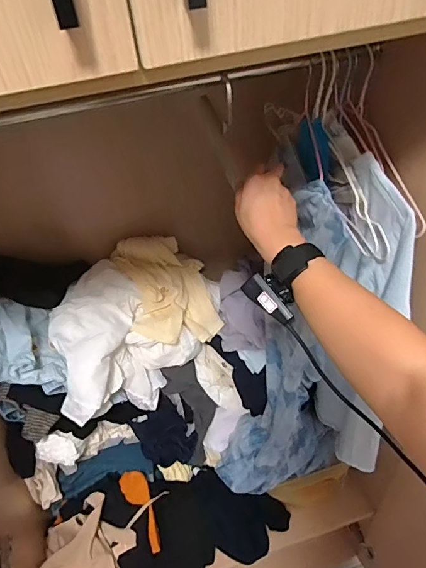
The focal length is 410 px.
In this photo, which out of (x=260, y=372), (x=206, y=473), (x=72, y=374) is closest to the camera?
(x=72, y=374)

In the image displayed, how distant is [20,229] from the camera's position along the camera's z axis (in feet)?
3.019

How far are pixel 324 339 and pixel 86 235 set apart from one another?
735 mm

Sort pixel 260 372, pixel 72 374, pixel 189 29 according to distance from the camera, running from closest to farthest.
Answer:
pixel 189 29, pixel 72 374, pixel 260 372

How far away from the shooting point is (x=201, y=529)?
96.9 centimetres

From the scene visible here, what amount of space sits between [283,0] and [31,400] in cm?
81.2

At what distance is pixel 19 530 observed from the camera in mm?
788

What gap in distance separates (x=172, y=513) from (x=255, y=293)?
757 mm

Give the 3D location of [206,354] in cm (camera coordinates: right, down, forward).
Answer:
(-1.6, 17.4, 99.8)

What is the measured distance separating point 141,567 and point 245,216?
2.829 feet

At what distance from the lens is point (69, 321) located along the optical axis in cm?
83.7

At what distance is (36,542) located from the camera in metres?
0.834

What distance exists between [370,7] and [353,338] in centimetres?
26.8

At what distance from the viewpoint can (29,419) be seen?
2.647ft

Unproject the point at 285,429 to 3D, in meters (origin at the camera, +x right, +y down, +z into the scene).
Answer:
(0.144, 0.291, 0.811)

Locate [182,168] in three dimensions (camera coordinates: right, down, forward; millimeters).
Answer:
(-71, -266, 935)

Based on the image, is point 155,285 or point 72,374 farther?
point 155,285

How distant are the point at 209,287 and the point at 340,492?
1.975 feet

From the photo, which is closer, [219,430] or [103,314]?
[103,314]

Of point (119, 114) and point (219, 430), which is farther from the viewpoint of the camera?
point (219, 430)

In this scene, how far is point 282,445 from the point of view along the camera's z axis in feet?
2.672

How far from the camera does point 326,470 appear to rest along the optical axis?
3.295 ft

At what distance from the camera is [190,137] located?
2.927 ft
